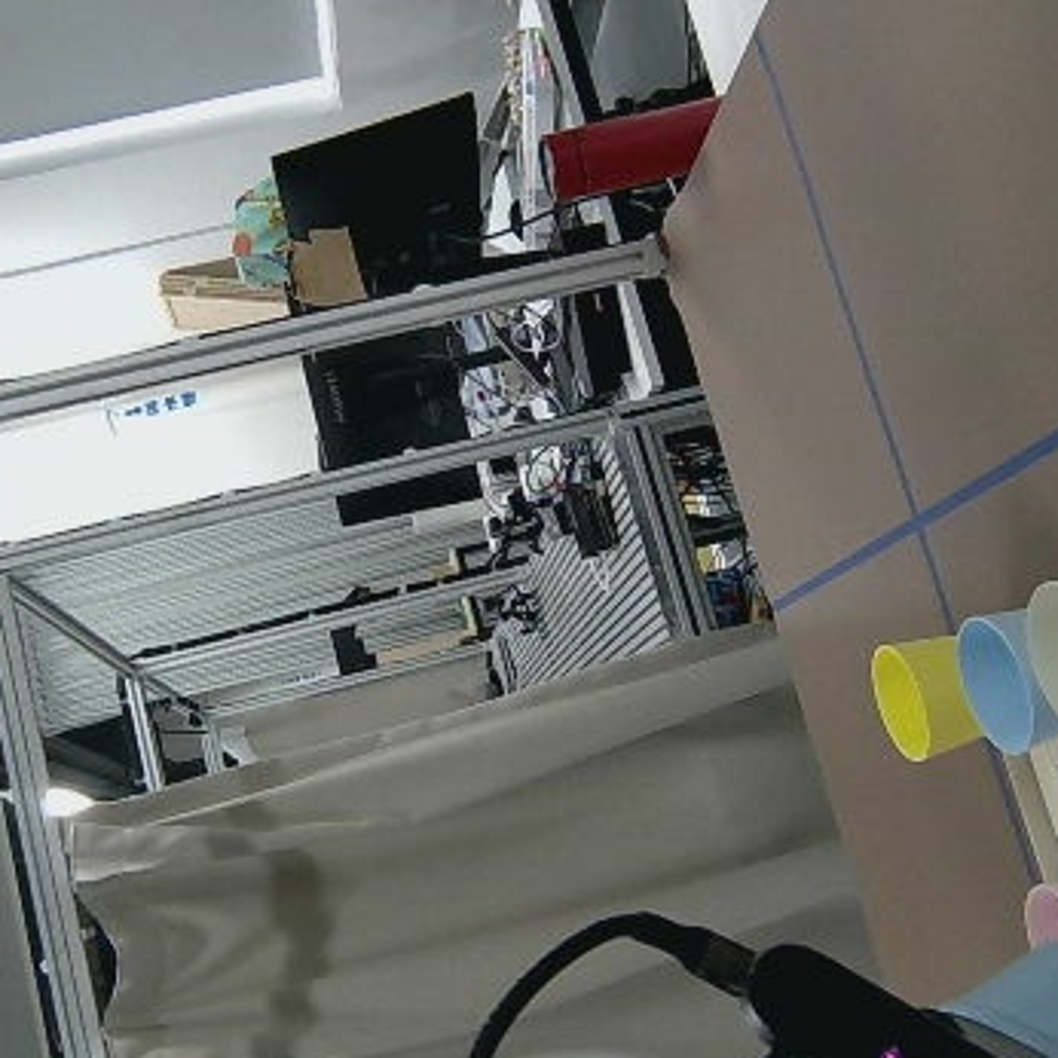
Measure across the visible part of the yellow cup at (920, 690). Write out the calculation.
True size: about 7.0 cm
Endpoints: (908, 644), (938, 753)
Apparent size = sqrt((938 - 908)^2 + (753 - 644)^2) = 113 px
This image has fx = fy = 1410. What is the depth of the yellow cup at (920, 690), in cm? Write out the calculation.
Distance from the camera = focal length * true size / apparent size = 1410 * 7.0 / 113 = 87.3 cm
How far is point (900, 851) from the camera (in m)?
1.23
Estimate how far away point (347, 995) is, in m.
1.90
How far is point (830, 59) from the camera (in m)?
0.98
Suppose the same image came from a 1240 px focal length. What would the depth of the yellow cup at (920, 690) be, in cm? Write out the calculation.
Distance from the camera = focal length * true size / apparent size = 1240 * 7.0 / 113 = 76.8 cm
